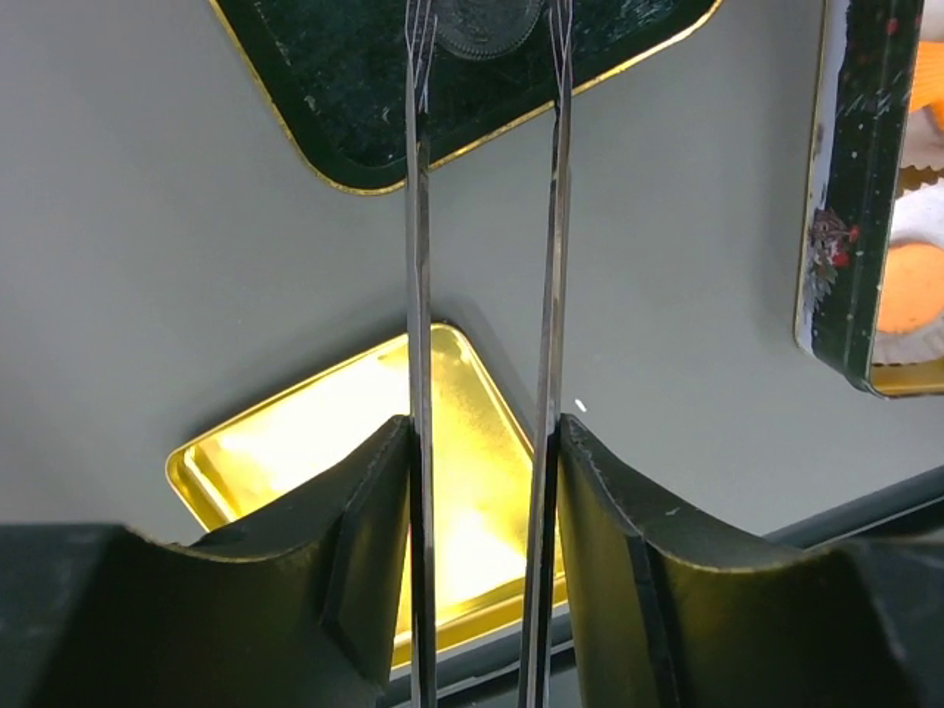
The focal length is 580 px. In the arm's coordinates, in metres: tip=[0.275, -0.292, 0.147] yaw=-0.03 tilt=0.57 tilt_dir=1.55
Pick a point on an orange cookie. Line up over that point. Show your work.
Orange cookie: pixel (912, 283)
Where the gripper would land: (487, 313)
Error right in the picture ~ 0.188 m
Error up in the picture ~ 0.017 m
Picture right, in the arm's axes = (cos(yaw), sin(yaw)) = (cos(-0.03), sin(-0.03)) = (1.000, -0.030)
Picture up, in the arm's axes = (-sin(yaw), cos(yaw)) = (0.030, 1.000)
Move = error right * picture right + error up * picture up = 0.188 * (1.000, -0.030) + 0.017 * (0.030, 1.000) = (0.189, 0.011) m
Target = tip + move = (0.275, -0.292) + (0.189, 0.011) = (0.464, -0.281) m
Length of the move = sqrt(0.189**2 + 0.011**2) = 0.189 m
Lined up before moving (within 0.02 m)? 0.189 >= 0.02, so no
